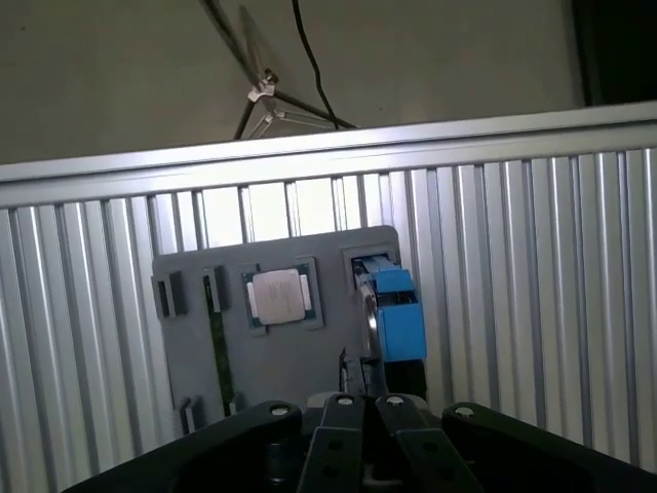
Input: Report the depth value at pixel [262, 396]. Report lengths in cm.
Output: 34.0 cm.
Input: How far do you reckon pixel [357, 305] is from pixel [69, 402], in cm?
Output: 26.8 cm.
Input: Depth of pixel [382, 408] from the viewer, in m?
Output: 0.105 m.
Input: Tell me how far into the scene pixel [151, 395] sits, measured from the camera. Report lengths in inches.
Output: 13.7 in.
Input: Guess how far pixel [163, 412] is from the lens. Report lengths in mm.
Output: 350 mm.
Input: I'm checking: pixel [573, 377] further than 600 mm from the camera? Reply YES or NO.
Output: NO.
